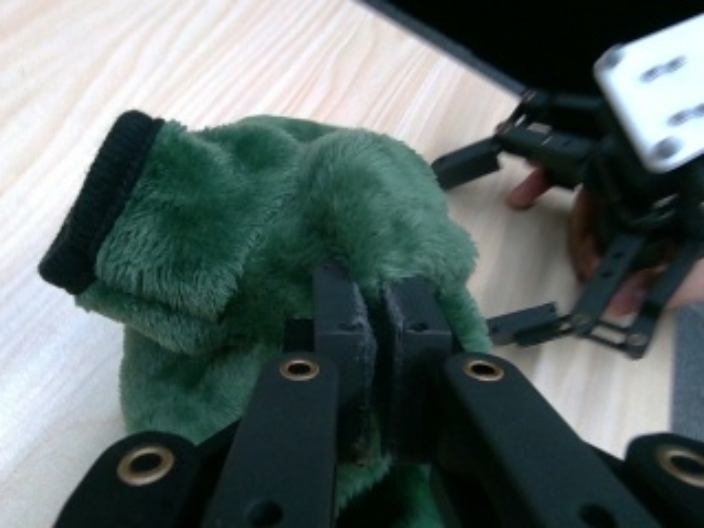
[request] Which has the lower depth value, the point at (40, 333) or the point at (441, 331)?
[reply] Closer: the point at (441, 331)
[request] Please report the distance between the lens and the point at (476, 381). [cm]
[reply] The camera is 7.1 cm from the point at (476, 381).
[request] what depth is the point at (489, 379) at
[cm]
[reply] The depth is 7.2 cm.
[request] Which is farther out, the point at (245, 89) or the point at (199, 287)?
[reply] The point at (245, 89).
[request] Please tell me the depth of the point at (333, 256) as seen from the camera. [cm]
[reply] It's 10.9 cm away.
